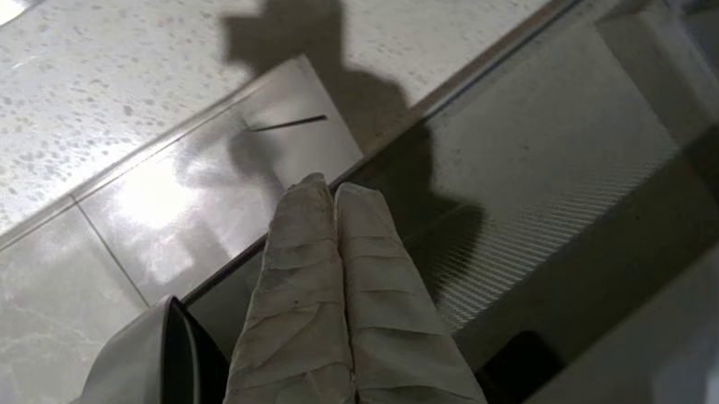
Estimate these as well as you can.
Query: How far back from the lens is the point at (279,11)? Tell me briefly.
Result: Its depth is about 0.356 metres.
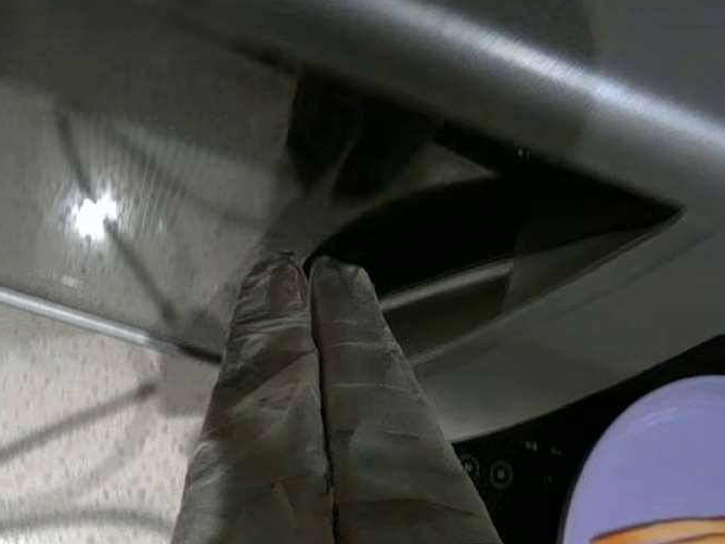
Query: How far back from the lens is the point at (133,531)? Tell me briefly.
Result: Its depth is about 0.305 metres.
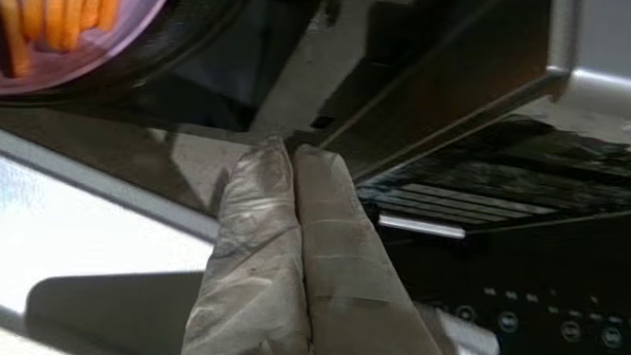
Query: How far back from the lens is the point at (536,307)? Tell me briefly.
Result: Its depth is about 0.438 metres.
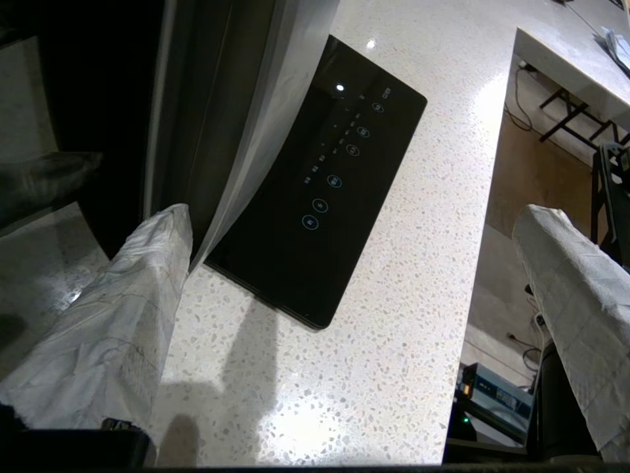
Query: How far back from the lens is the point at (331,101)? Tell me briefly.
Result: Its depth is about 0.386 metres.
